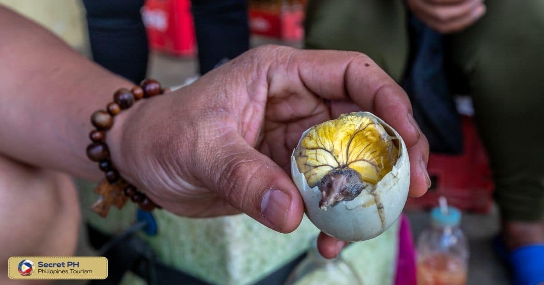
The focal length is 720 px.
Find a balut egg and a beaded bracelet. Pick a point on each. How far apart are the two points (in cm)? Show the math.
Balut egg: pixel (352, 176), depth ~ 30.1 cm
Beaded bracelet: pixel (102, 155), depth ~ 37.4 cm
Offset in the image plane ~ 12.1 cm
Depth offset = 37.4 - 30.1 = 7.3 cm
Total distance = sqrt(offset in the image plane**2 + depth offset**2) = sqrt(12.1**2 + 7.3**2) = 14.1 cm
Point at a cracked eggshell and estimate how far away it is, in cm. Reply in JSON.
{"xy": [364, 204], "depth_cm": 30.0}
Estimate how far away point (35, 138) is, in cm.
39.6
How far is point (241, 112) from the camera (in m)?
0.351
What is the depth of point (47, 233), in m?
0.419
